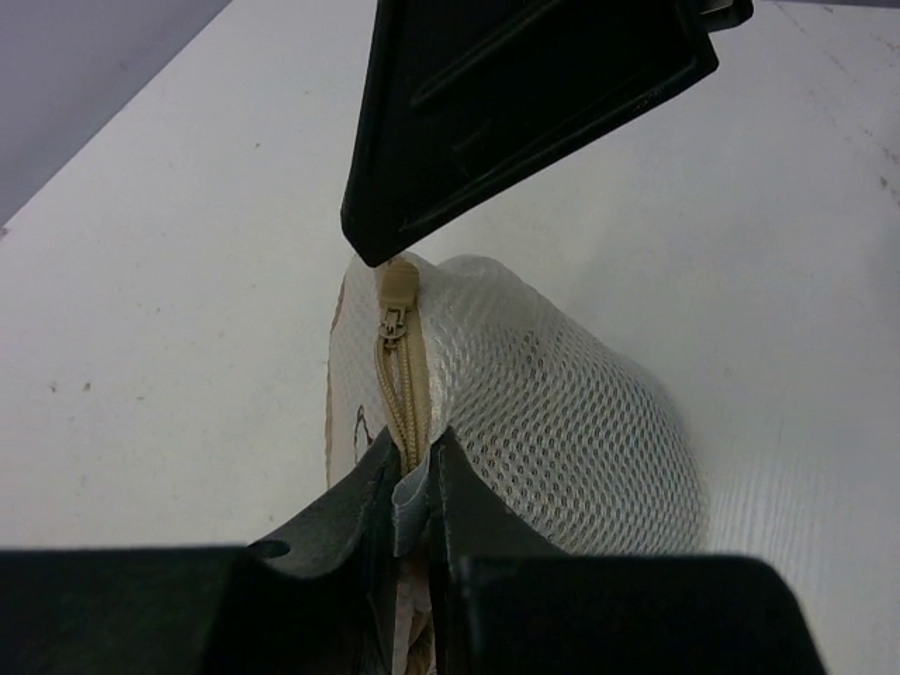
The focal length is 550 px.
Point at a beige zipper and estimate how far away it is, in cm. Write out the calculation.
Location: (401, 366)
Edges: (376, 369), (426, 364)
Span in pixels = sqrt((426 - 376)^2 + (369 - 364)^2) = 50 px
Actual span: about 1.3 cm
Distance from the camera = focal length * actual span / span in pixels = 550 * 1.3 / 50 = 14.3 cm
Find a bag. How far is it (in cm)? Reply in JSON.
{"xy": [570, 432], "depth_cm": 17.8}
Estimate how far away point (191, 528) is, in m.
0.319
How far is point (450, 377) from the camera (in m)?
0.140
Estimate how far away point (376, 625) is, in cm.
8.9
